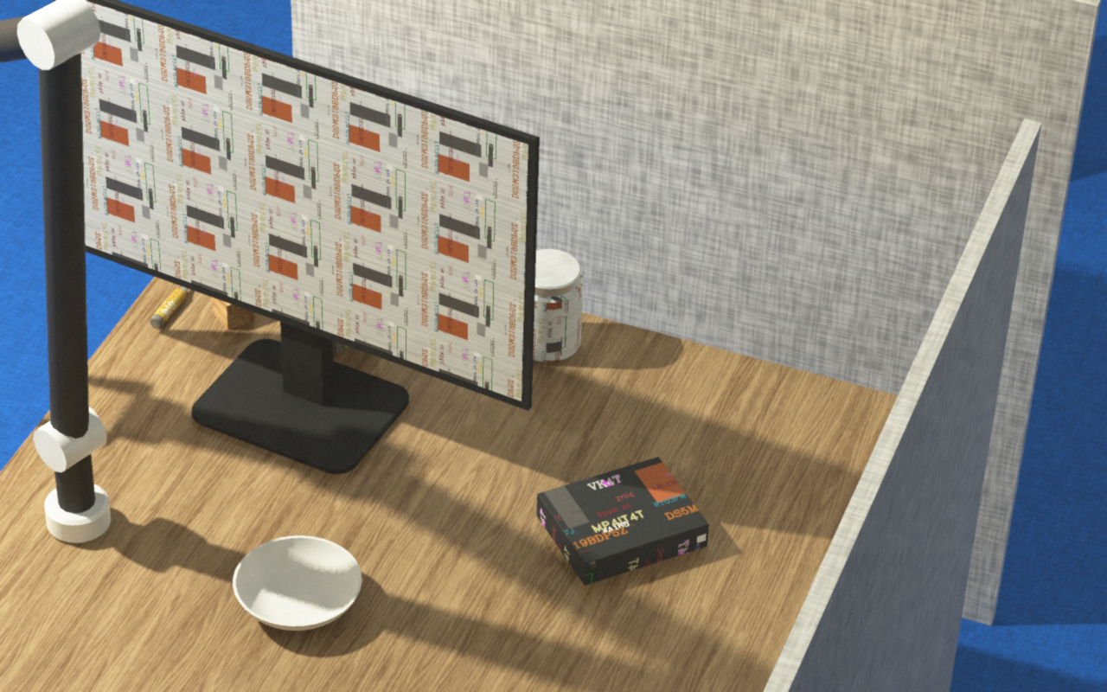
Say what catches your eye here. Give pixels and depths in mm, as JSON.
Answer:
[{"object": "marker", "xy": [168, 307], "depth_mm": 3654}, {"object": "jar", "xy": [557, 305], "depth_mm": 3555}]

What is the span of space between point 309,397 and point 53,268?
1.669 feet

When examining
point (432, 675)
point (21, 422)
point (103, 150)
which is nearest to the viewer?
point (432, 675)

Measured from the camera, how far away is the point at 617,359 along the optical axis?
3626 mm

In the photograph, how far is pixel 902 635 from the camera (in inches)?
128.89

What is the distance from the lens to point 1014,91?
362.5cm

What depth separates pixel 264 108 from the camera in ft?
10.746

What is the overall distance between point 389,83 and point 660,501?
0.863m

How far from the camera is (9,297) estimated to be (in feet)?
15.319

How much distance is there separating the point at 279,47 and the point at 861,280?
1652 millimetres

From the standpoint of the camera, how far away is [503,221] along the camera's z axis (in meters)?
3.204

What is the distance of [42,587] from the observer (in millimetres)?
3300

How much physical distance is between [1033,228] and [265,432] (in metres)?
0.999

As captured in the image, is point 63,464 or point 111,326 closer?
point 63,464

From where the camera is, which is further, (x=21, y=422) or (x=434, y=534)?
(x=21, y=422)

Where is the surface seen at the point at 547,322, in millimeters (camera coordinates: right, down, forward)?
(-7, -28, 3570)

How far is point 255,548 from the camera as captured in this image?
3.306 m

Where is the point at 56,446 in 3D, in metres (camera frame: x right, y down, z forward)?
(-0.543, 0.110, 3.264)
